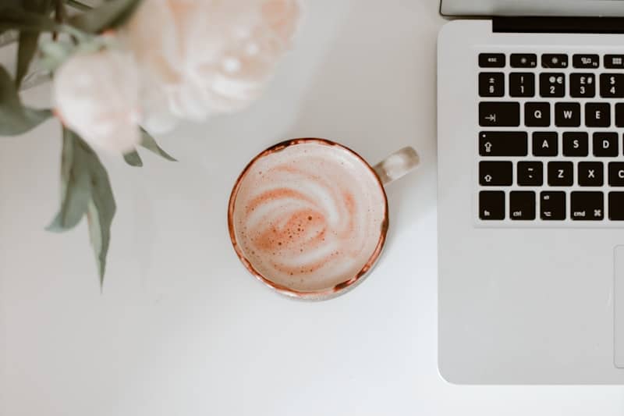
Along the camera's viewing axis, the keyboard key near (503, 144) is 602 mm out.
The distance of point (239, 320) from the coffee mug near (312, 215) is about 82 mm.
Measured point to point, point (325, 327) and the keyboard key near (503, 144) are 160 mm apart.
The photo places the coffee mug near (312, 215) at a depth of 627 mm.
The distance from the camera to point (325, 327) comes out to 636 mm.
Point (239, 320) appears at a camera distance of 637 mm.
